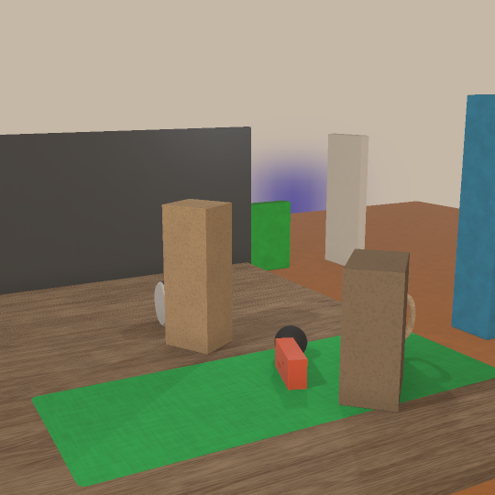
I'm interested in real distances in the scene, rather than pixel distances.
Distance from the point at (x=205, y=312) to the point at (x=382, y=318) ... 32cm
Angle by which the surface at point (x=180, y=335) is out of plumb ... 0 degrees
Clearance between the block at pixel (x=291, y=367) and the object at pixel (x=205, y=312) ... 12cm
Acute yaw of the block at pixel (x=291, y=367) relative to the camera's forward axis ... 9 degrees
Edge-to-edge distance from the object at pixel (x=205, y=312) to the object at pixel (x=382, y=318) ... 23cm
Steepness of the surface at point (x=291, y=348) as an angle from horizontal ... 0 degrees
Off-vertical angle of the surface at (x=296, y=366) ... 0 degrees
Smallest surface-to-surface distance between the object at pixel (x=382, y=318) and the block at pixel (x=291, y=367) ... 5cm
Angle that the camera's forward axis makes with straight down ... 78 degrees
